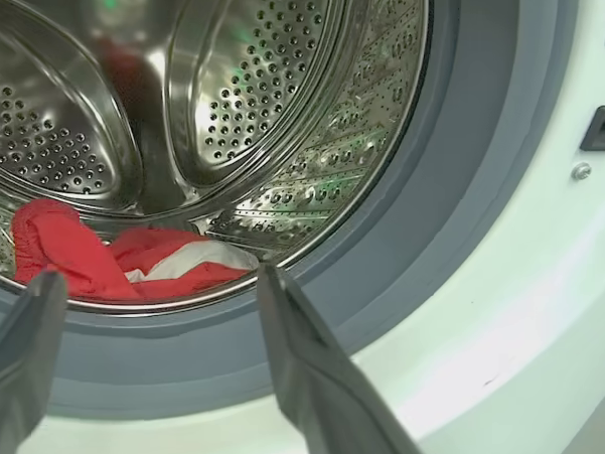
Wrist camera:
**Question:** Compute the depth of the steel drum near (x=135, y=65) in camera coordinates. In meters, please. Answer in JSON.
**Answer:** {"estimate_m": 0.467}

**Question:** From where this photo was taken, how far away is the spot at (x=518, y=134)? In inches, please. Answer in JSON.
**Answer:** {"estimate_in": 9.4}

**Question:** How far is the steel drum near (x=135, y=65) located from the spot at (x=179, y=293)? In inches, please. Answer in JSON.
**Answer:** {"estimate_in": 10.1}

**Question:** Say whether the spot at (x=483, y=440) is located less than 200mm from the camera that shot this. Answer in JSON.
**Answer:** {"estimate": false}

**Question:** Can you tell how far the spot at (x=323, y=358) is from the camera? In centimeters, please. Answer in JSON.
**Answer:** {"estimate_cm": 7.9}

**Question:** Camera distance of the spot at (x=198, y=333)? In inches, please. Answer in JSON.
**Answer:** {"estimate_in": 11.4}

